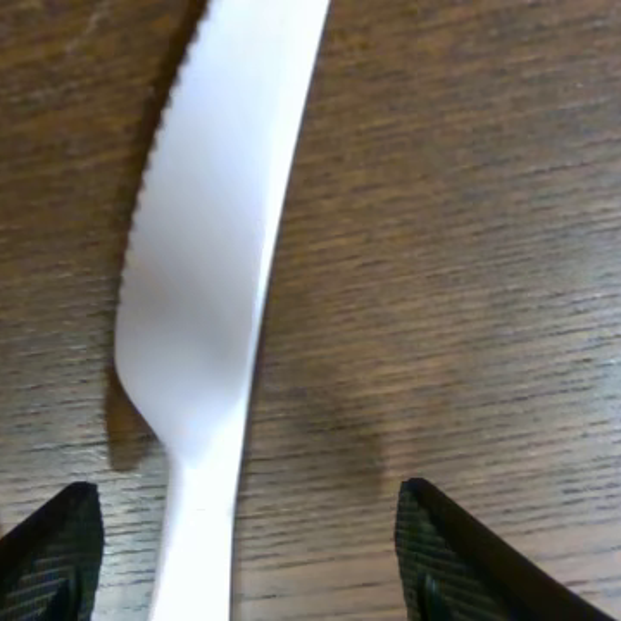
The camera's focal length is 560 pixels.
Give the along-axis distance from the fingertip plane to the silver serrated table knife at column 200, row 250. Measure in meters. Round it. 0.01 m
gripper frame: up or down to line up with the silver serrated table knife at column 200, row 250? up
